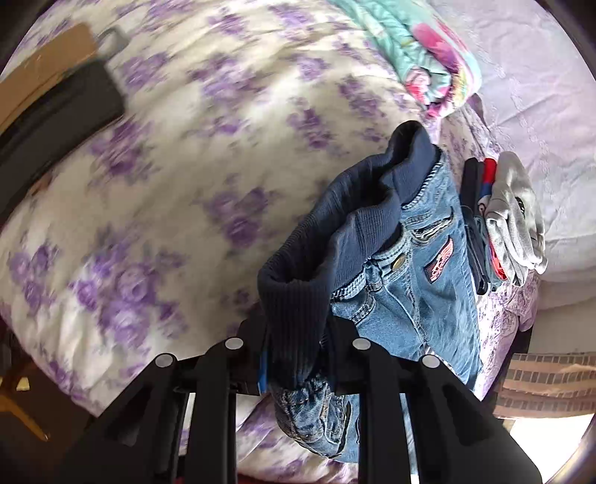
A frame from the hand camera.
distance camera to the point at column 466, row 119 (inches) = 17.6
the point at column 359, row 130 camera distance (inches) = 8.3
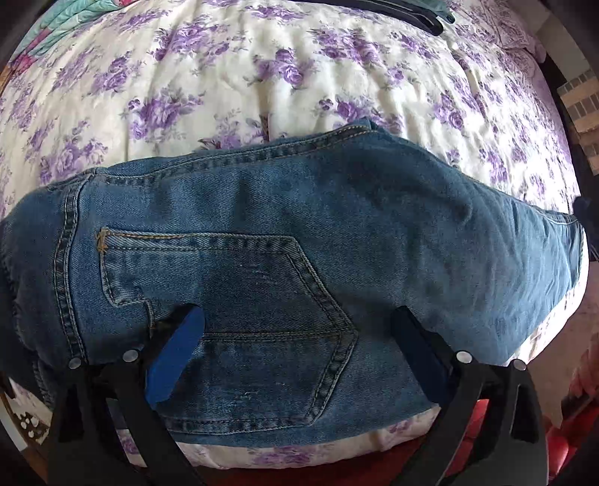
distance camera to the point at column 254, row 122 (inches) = 5.2
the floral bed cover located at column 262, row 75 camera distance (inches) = 5.3
